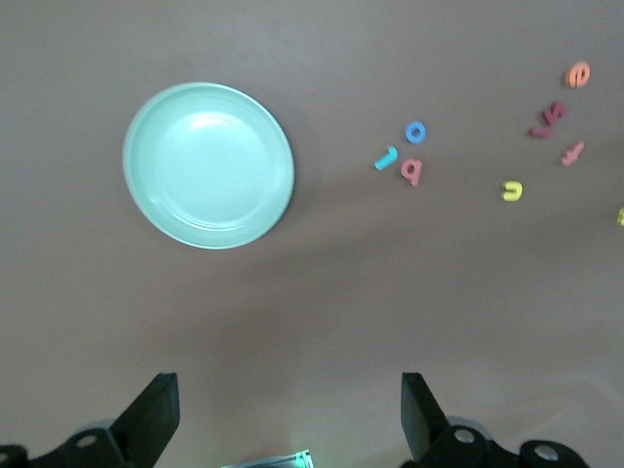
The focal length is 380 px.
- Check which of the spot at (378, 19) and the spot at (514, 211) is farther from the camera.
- Of the pair the spot at (378, 19) and the spot at (514, 211), the one farther out is the spot at (514, 211).
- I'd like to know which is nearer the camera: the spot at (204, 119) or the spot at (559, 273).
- Of the spot at (204, 119) and the spot at (559, 273), nearest the camera position is the spot at (204, 119).
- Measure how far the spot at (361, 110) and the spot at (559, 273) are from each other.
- A straight line from the spot at (361, 110) to the spot at (559, 273) would be 382 mm long.
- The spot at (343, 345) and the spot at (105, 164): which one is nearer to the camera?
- For the spot at (343, 345) versus the spot at (105, 164), closer to the camera is the spot at (105, 164).
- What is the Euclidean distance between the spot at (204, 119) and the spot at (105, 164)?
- distance from the spot at (204, 119) to the spot at (105, 164) is roughly 137 mm
